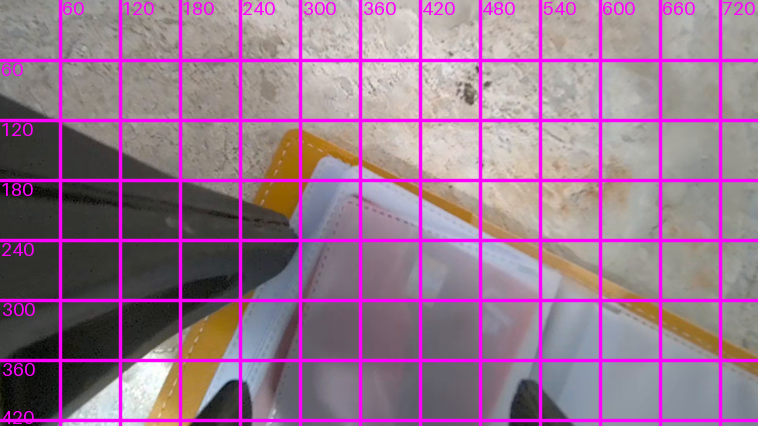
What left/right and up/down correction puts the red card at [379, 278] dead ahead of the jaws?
right 0.3 cm and up 1.2 cm

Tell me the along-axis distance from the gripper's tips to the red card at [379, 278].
2.5 cm

